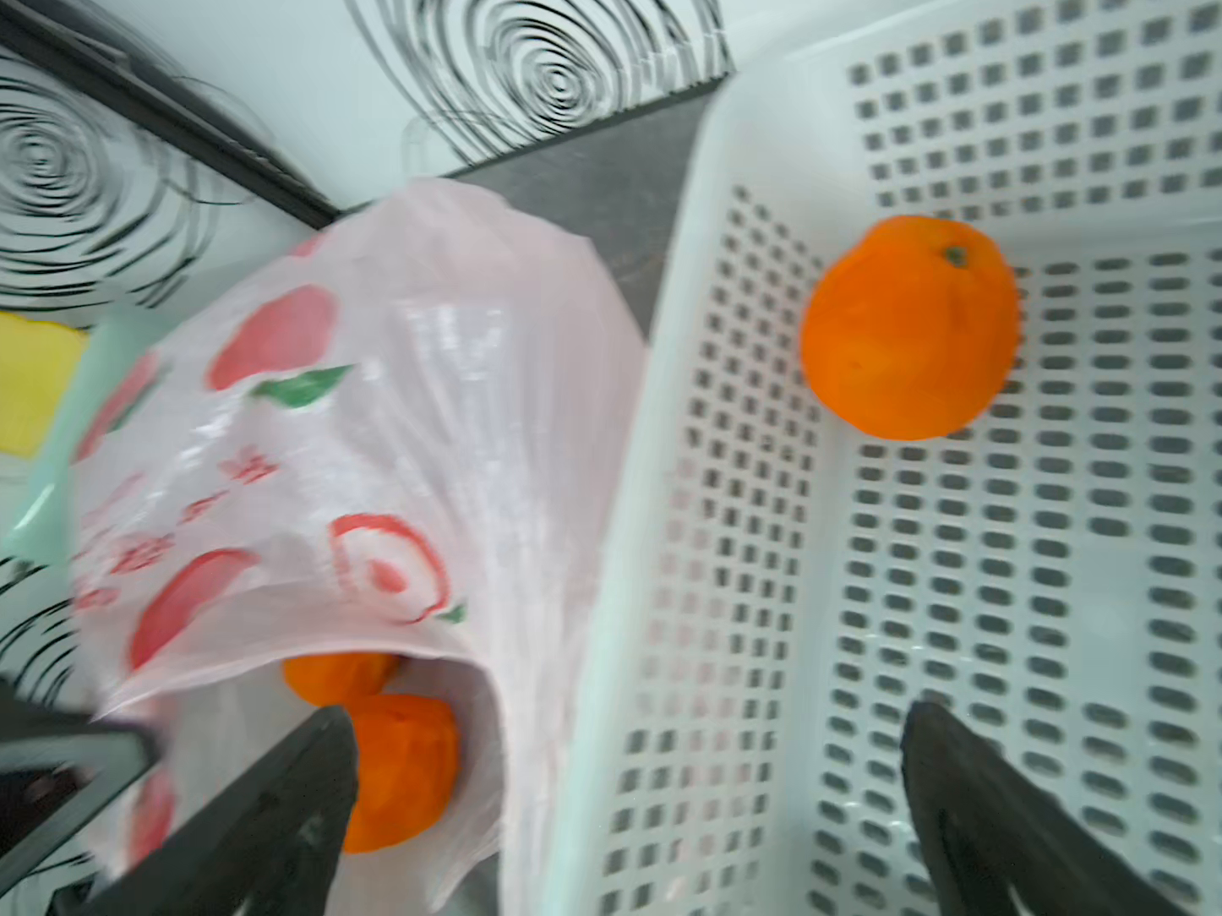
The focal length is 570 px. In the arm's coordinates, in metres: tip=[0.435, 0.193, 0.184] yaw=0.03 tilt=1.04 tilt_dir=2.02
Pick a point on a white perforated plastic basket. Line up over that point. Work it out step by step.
White perforated plastic basket: at (1159, 572)
Spot straight below the gripper: (881, 712)
Gap right in the image ≈ 0.095 m
Gap up in the image ≈ 0.040 m
Image right, in the arm's axes = (cos(yaw), sin(yaw)) = (cos(0.03), sin(0.03)) = (1.000, 0.030)
Image up, in the arm's axes = (-sin(yaw), cos(yaw)) = (-0.030, 1.000)
Move = gap right × image right + gap up × image up = 0.095 × (1.000, 0.030) + 0.040 × (-0.030, 1.000) = (0.094, 0.043) m
Target = tip + move = (0.435, 0.193) + (0.094, 0.043) = (0.529, 0.236) m
Length of the move = √(0.094² + 0.043²) = 0.103 m
Lined up before the move (within 0.02 m)? 0.103 ≥ 0.02, so no
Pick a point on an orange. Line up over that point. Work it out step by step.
Orange: at (911, 326)
Spot straight below the gripper: (881, 712)
Gap right in the image ≈ 0.045 m
Gap up in the image ≈ 0.108 m
Image right, in the arm's axes = (cos(yaw), sin(yaw)) = (cos(0.03), sin(0.03)) = (1.000, 0.030)
Image up, in the arm's axes = (-sin(yaw), cos(yaw)) = (-0.030, 1.000)
Move = gap right × image right + gap up × image up = 0.045 × (1.000, 0.030) + 0.108 × (-0.030, 1.000) = (0.042, 0.109) m
Target = tip + move = (0.435, 0.193) + (0.042, 0.109) = (0.477, 0.302) m
Length of the move = √(0.042² + 0.109²) = 0.117 m
Lined up before the move (within 0.02 m)? 0.117 ≥ 0.02, so no
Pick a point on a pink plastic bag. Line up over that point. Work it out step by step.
Pink plastic bag: at (347, 466)
Spot straight below the gripper: (881, 712)
Gap right in the image ≈ -0.147 m
Gap up in the image ≈ 0.077 m
Image right, in the arm's axes = (cos(yaw), sin(yaw)) = (cos(0.03), sin(0.03)) = (1.000, 0.030)
Image up, in the arm's axes = (-sin(yaw), cos(yaw)) = (-0.030, 1.000)
Move = gap right × image right + gap up × image up = -0.147 × (1.000, 0.030) + 0.077 × (-0.030, 1.000) = (-0.149, 0.073) m
Target = tip + move = (0.435, 0.193) + (-0.149, 0.073) = (0.286, 0.266) m
Length of the move = √((-0.149)² + 0.073²) = 0.166 m
Lined up before the move (within 0.02 m)? 0.166 ≥ 0.02, so no
